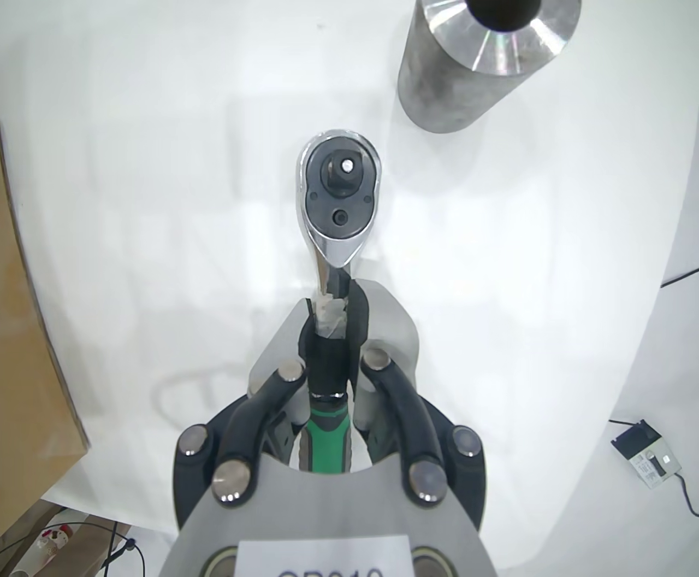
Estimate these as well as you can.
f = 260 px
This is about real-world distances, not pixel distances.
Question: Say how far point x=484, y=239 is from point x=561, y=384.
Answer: ~0.092 m.

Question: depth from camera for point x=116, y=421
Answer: ~0.177 m.

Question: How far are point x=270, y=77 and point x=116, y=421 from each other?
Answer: ~0.233 m.

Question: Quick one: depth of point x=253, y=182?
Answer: ~0.121 m.

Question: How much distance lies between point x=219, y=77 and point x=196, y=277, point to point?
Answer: ~0.094 m.

